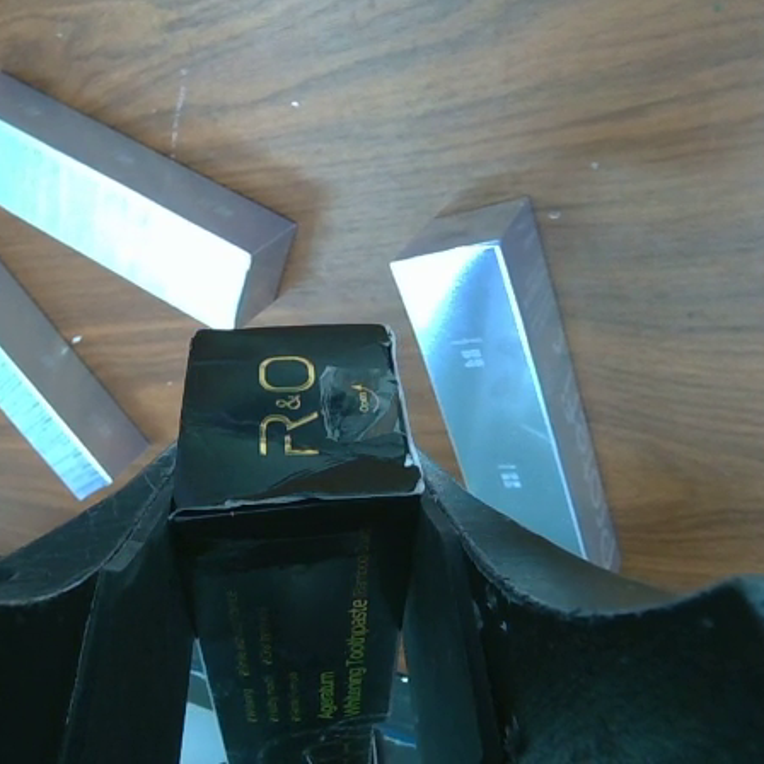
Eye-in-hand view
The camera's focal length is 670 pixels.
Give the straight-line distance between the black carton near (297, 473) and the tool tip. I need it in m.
Around 0.041 m to the black carton near (297, 473).
